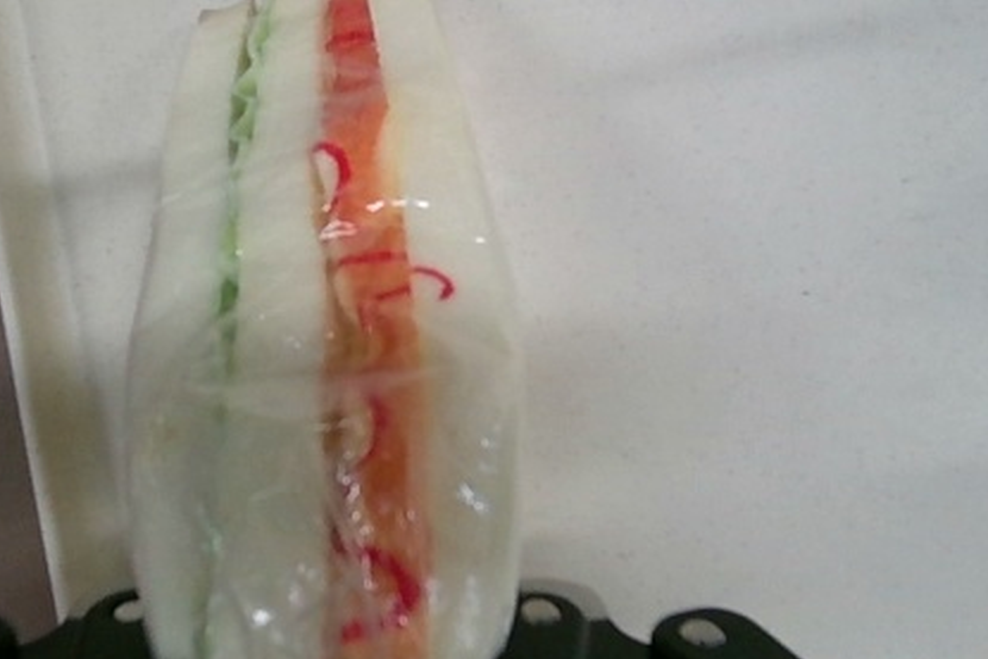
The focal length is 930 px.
**How far from the tips of my gripper is the sandwich?
[a] 62.3 centimeters
[b] 13.5 centimeters
[c] 6.3 centimeters
[d] 29.0 centimeters**
c

